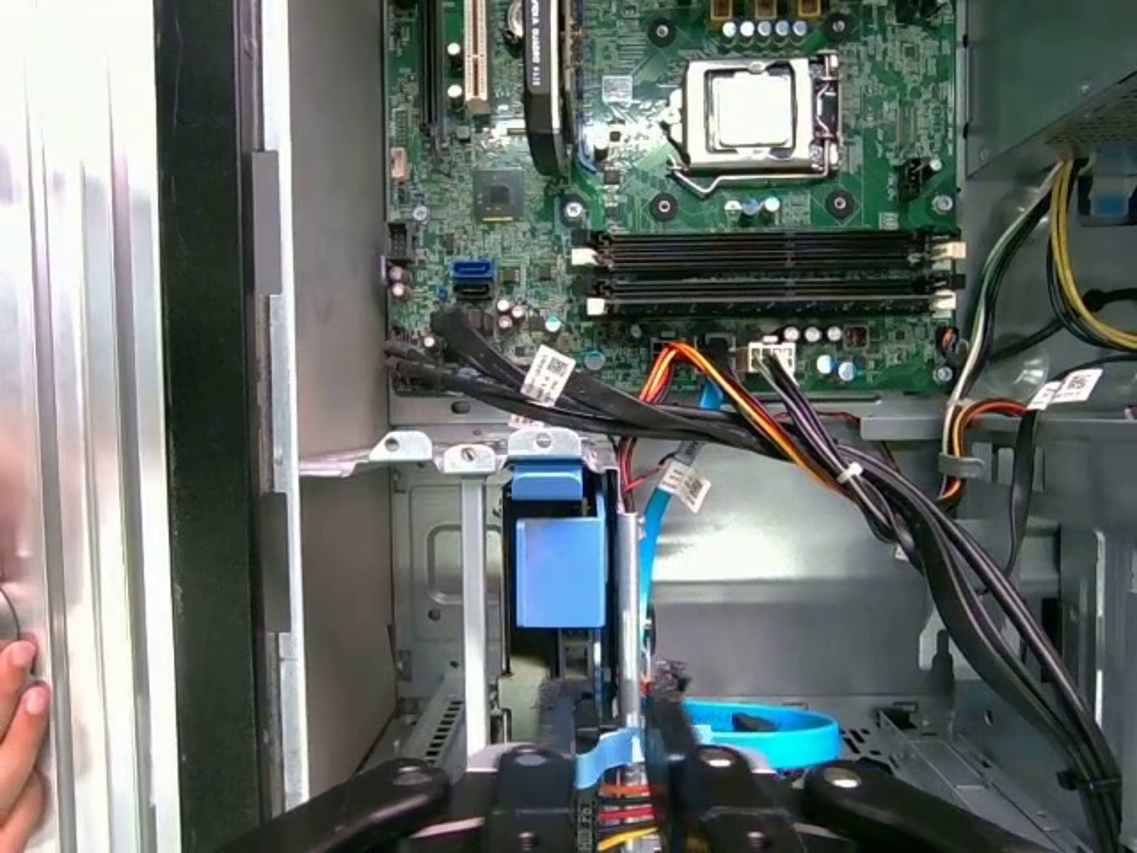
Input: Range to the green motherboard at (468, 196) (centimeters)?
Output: Its depth is about 30.4 centimeters.
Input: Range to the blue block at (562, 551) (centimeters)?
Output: Its depth is about 16.7 centimeters.
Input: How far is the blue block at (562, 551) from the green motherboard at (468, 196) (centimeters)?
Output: Somewhere around 19.4 centimeters.
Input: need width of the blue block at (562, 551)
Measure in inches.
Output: roughly 0.8 inches
